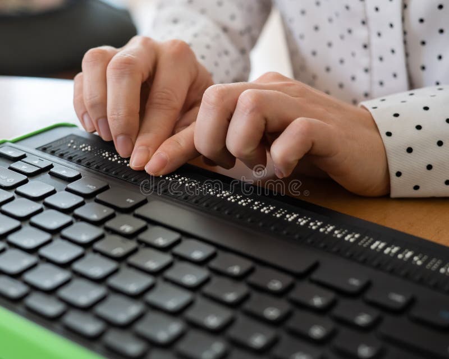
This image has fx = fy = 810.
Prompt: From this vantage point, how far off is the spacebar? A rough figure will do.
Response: roughly 267 millimetres

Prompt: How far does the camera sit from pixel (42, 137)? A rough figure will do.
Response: roughly 348 millimetres

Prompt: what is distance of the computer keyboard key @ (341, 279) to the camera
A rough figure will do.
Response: roughly 245 millimetres

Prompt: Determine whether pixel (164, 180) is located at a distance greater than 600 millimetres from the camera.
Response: no

